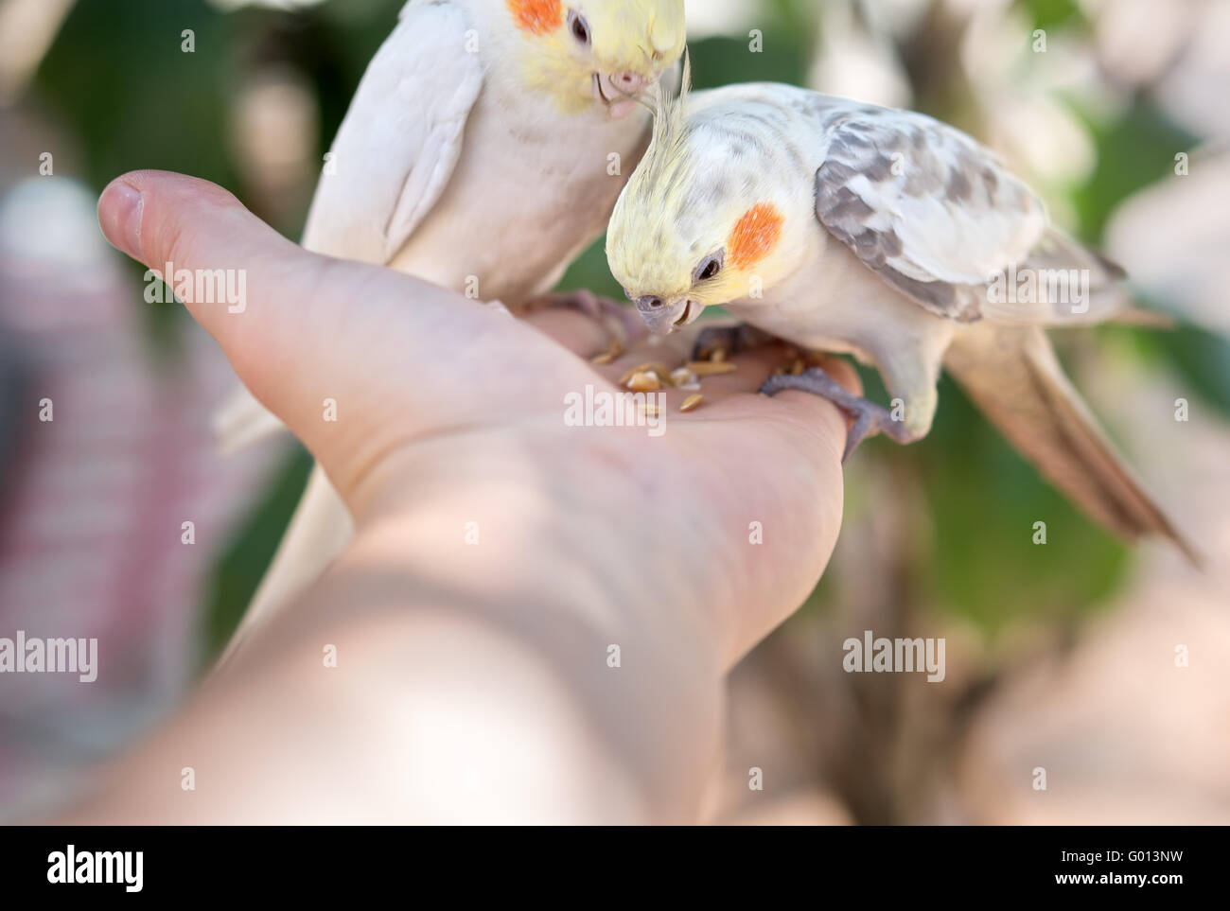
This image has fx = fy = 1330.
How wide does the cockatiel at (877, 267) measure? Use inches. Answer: 3.1
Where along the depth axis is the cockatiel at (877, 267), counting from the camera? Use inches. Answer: 13.5
